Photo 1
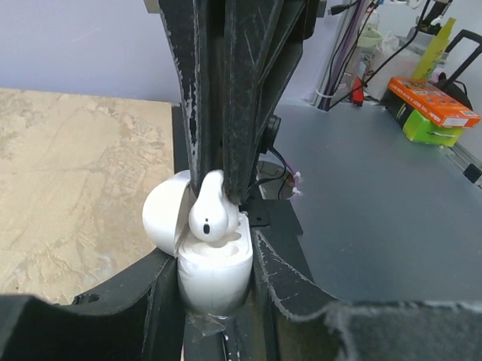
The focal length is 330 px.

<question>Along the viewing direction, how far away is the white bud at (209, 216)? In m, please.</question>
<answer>about 0.102 m</answer>
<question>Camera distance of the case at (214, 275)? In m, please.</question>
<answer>about 0.095 m</answer>
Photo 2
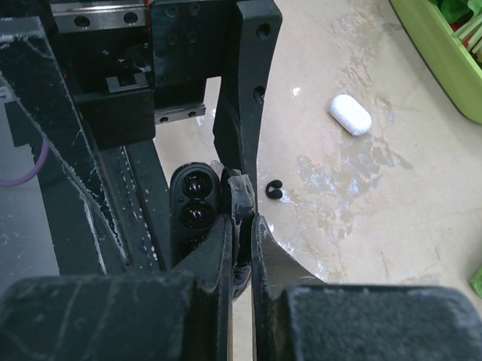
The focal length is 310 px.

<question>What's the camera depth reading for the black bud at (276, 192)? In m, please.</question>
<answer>about 0.405 m</answer>
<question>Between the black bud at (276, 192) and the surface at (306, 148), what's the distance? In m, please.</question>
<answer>about 0.083 m</answer>
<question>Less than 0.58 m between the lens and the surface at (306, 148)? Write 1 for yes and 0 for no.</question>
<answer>1</answer>
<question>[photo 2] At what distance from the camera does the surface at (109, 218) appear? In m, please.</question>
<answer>about 0.153 m</answer>
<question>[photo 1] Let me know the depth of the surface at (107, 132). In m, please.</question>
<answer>about 0.533 m</answer>
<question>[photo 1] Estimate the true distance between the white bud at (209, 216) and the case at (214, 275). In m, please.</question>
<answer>about 0.018 m</answer>
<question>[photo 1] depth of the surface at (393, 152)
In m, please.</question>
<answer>about 0.648 m</answer>
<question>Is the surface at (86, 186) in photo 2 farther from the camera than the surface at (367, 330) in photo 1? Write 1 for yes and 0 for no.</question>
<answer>1</answer>
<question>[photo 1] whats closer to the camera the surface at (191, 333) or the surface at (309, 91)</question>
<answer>the surface at (191, 333)</answer>
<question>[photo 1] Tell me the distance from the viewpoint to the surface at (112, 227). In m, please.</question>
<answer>about 0.389 m</answer>
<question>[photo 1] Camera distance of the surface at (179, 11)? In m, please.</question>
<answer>about 0.095 m</answer>
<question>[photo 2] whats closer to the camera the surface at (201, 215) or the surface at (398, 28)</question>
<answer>the surface at (201, 215)</answer>
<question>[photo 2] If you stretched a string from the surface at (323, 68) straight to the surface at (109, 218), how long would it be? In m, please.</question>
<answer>about 0.421 m</answer>
